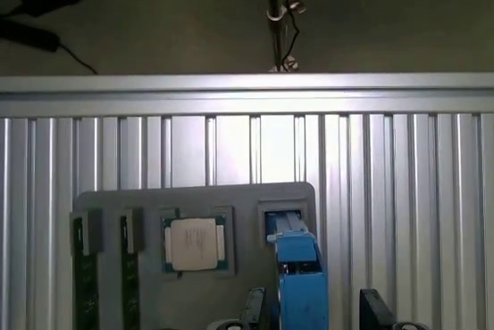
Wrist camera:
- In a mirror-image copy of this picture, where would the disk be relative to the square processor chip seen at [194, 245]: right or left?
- left
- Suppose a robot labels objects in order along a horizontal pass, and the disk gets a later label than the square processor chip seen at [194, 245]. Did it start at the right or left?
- left
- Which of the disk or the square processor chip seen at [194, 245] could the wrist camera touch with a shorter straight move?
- the disk
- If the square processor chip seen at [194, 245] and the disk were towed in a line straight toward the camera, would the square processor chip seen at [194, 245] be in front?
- no
